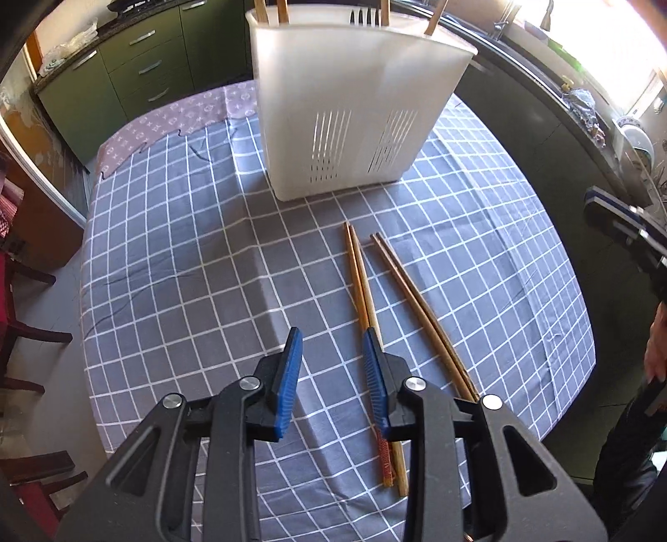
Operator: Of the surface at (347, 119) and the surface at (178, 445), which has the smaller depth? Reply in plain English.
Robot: Between the surface at (347, 119) and the surface at (178, 445), the one more in the foreground is the surface at (178, 445).
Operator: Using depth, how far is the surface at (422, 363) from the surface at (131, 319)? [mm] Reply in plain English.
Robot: The real-world distance between the surface at (422, 363) and the surface at (131, 319) is approximately 249 millimetres.
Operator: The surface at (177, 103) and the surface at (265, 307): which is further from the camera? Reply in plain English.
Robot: Measured from the camera, the farther of the surface at (177, 103) and the surface at (265, 307) is the surface at (177, 103).
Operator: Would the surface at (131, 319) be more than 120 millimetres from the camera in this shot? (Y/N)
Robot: Y
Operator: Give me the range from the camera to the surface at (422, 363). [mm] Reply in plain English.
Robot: The distance between the lens and the surface at (422, 363) is 189 millimetres.
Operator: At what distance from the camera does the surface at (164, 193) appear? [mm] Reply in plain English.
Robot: Seen from the camera, the surface at (164, 193) lies at a depth of 213 millimetres.
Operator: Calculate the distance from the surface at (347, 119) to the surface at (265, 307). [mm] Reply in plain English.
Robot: The real-world distance between the surface at (347, 119) and the surface at (265, 307) is approximately 148 millimetres.
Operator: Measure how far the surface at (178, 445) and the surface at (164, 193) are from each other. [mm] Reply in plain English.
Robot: From the surface at (178, 445) to the surface at (164, 193) it is 244 millimetres.
